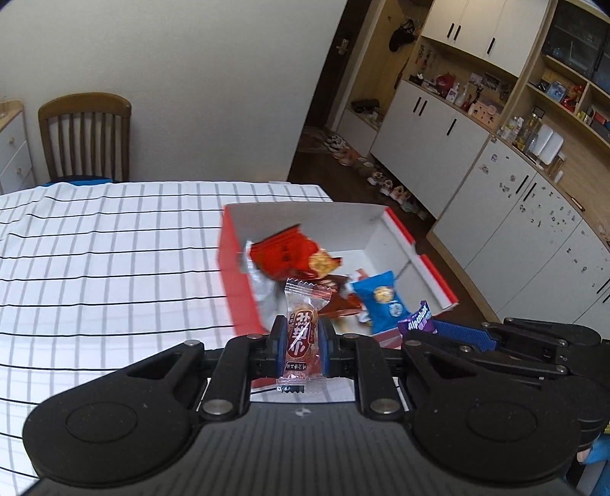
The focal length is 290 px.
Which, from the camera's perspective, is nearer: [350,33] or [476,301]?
[476,301]

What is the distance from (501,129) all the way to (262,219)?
1.844m

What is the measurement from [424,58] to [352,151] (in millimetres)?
1165

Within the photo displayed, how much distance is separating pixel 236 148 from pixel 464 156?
148.3cm

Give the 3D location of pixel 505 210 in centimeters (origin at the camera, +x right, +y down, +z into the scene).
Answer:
(126.6, -27.5, 142.2)

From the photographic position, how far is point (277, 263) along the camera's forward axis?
346mm

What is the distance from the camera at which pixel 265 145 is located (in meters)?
1.246

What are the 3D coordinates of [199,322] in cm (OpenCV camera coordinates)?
(-12.9, 8.7, 33.8)

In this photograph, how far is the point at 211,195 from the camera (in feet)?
1.703

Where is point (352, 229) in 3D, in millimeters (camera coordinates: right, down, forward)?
(85, -41, 476)

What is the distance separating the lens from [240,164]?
1271 millimetres

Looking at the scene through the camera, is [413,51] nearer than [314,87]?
No

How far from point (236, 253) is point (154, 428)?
0.259 m

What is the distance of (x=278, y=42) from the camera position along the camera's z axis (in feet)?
2.919

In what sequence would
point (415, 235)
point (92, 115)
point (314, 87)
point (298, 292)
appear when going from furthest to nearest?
point (415, 235), point (314, 87), point (92, 115), point (298, 292)

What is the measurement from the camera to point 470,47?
52.50 inches

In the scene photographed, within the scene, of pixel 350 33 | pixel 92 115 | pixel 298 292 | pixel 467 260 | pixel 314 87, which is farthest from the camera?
pixel 350 33

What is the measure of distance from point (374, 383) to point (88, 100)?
1.164m

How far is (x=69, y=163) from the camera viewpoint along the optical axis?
83.5 centimetres

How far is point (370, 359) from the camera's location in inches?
3.29

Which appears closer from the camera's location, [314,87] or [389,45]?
[314,87]

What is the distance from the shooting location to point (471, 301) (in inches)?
66.16

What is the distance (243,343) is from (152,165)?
1.235 m
